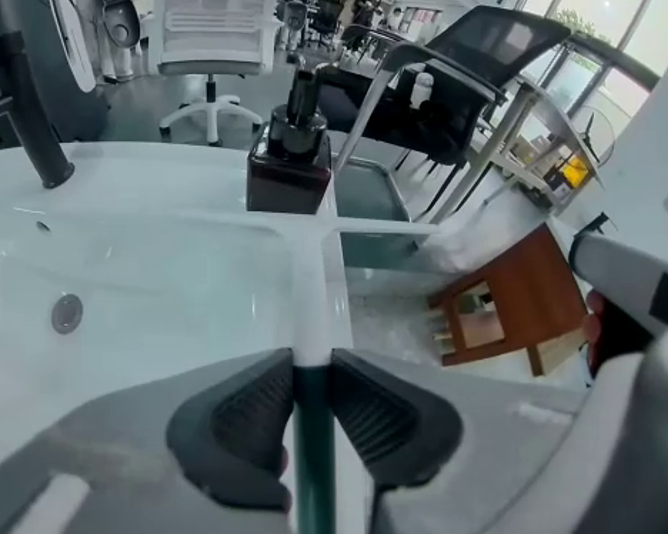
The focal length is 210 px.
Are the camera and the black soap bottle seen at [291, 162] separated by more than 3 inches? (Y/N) Y.
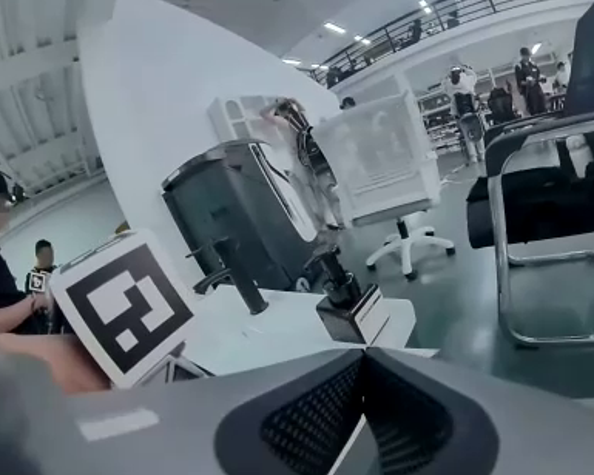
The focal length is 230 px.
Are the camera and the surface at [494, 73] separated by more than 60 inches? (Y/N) Y.
